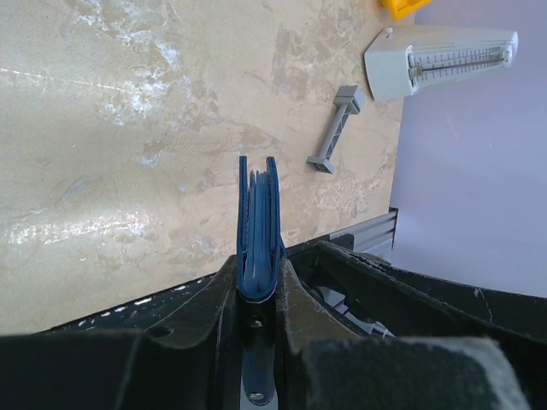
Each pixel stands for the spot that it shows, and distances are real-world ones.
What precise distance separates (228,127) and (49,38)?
0.585ft

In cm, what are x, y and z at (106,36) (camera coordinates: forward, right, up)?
(26.8, -14.0, 13.9)

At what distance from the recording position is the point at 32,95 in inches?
9.47

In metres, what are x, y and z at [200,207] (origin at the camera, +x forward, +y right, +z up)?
(0.373, -0.088, 0.001)

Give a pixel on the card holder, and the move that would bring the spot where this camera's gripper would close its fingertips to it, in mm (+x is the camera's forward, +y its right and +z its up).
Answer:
[258, 231], offset (-29, 1, 16)

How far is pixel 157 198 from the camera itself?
1.089 feet

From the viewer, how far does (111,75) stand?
0.28 meters

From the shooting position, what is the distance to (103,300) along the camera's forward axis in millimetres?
313

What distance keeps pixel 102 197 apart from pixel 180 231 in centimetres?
9.1

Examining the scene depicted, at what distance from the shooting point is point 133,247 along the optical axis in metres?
0.32

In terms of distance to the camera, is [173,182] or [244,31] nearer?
[173,182]

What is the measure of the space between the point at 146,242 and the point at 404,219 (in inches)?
23.74

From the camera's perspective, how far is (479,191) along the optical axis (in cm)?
64.8

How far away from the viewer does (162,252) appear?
13.74 inches

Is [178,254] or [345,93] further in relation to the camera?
[345,93]

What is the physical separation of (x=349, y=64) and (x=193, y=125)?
0.996ft

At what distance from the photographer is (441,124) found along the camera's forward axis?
67.2cm

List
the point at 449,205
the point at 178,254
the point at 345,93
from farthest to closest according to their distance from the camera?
1. the point at 449,205
2. the point at 345,93
3. the point at 178,254
